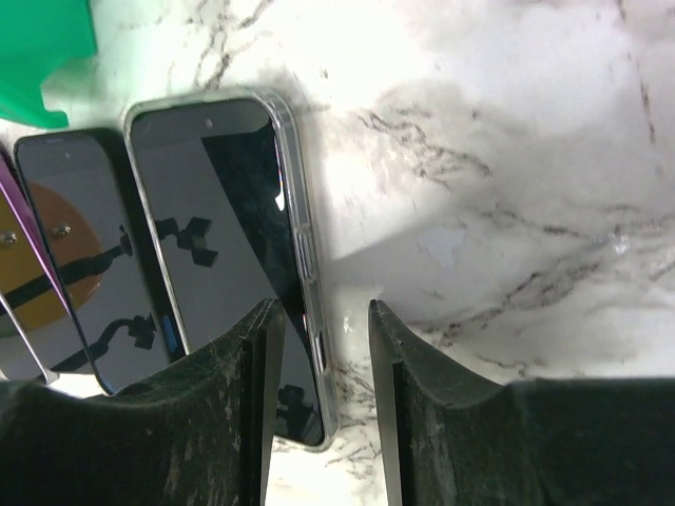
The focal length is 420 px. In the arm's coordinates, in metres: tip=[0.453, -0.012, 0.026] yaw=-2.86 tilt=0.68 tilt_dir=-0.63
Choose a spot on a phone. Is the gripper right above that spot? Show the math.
Phone: at (216, 163)
Spot straight below the gripper: (338, 297)
Gap right in the picture ~ -0.041 m
Gap up in the picture ~ 0.050 m
Picture right, in the arm's axes = (cos(yaw), sin(yaw)) = (cos(-2.86), sin(-2.86)) = (-0.961, -0.278)
Picture up, in the arm's axes = (-sin(yaw), cos(yaw)) = (0.278, -0.961)
Move = gap right * picture right + gap up * picture up = -0.041 * (-0.961, -0.278) + 0.050 * (0.278, -0.961) = (0.053, -0.037) m
Target = tip + move = (0.453, -0.012) + (0.053, -0.037) = (0.506, -0.049) m
Length of the move = sqrt(0.053**2 + (-0.037)**2) = 0.065 m
Lined up (within 0.02 m)? 0.065 >= 0.02, so no
